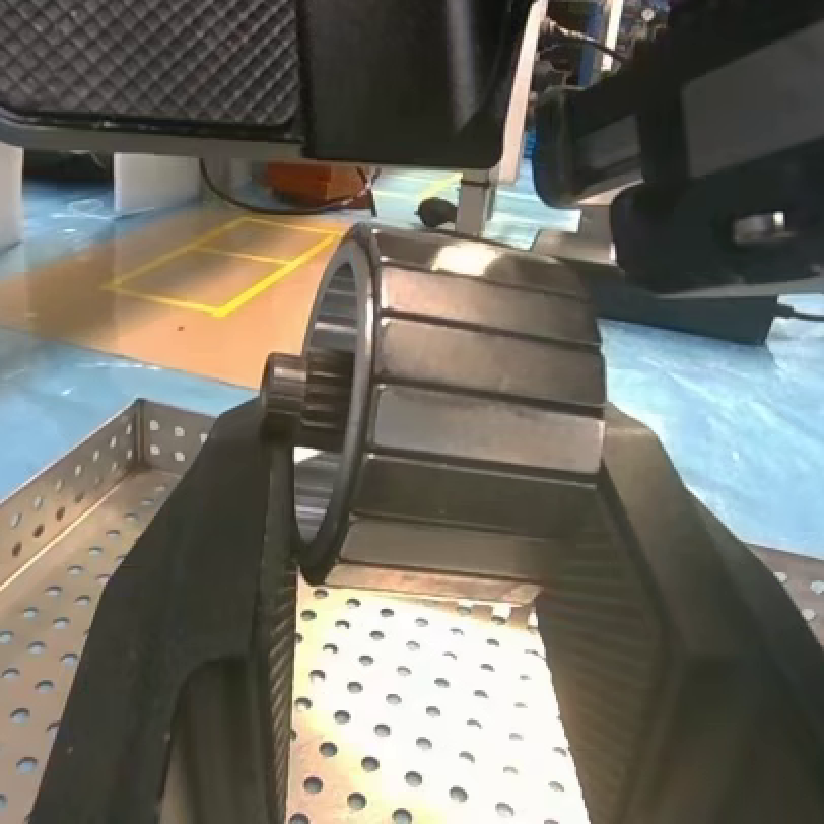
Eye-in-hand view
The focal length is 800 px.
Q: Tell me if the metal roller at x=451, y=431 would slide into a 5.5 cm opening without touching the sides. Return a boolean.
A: true
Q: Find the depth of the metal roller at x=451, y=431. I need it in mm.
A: 70 mm
